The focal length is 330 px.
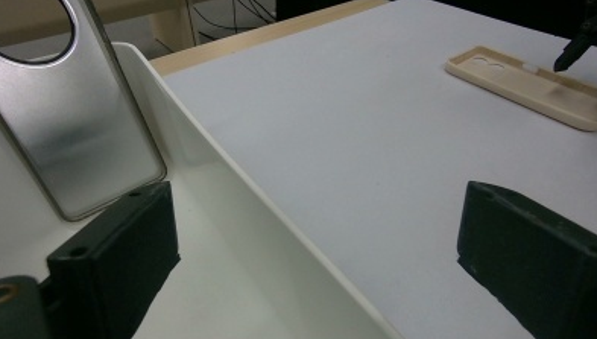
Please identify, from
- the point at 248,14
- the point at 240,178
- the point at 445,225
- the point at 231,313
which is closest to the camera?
the point at 240,178

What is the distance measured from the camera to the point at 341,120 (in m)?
0.331

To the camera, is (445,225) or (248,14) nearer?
(445,225)

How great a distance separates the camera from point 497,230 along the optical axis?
8.1 centimetres

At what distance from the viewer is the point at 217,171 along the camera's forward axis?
0.164 metres

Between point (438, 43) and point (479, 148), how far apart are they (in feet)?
0.759

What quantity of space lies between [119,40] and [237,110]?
7.115ft

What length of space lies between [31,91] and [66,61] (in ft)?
0.092

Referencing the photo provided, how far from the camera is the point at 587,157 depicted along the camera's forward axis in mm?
299

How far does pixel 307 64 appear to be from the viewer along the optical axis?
16.51 inches

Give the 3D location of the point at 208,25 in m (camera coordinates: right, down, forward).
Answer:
(-0.583, -0.938, 2.133)

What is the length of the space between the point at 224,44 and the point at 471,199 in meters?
0.488

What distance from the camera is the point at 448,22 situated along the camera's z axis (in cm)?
52.9

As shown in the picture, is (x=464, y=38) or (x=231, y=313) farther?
(x=464, y=38)

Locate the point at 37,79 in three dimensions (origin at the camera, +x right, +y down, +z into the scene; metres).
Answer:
(-0.162, -0.056, 0.200)

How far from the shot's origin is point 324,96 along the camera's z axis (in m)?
0.364

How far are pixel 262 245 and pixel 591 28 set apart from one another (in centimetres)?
38.4

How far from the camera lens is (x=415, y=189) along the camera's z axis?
266 millimetres

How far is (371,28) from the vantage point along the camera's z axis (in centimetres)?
51.1

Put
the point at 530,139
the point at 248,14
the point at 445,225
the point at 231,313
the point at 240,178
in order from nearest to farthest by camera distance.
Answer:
the point at 240,178 < the point at 231,313 < the point at 445,225 < the point at 530,139 < the point at 248,14

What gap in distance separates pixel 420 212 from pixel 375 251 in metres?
0.053

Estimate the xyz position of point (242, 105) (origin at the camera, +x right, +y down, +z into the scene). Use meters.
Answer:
(-0.059, -0.067, 0.347)

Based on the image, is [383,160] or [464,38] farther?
[464,38]
